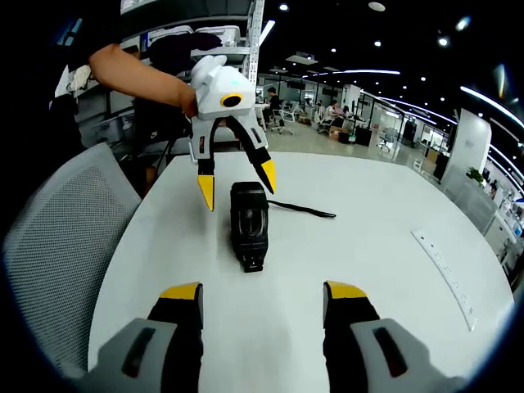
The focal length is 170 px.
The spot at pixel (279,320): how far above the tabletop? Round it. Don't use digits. Zero centimetres
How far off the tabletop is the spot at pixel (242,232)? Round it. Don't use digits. Five centimetres
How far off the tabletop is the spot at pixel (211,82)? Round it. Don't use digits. Twenty-one centimetres
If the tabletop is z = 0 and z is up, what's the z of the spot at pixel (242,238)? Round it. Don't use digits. Four centimetres
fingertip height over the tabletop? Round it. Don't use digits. Seven centimetres
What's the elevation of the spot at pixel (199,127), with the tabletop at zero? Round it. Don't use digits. Fifteen centimetres
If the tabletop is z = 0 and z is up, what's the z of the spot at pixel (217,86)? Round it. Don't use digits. Twenty centimetres
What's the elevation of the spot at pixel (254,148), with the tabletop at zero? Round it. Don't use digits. Twelve centimetres
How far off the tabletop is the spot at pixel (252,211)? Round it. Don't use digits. Seven centimetres
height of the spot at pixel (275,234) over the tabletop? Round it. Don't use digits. Zero centimetres
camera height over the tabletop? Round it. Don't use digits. Nineteen centimetres
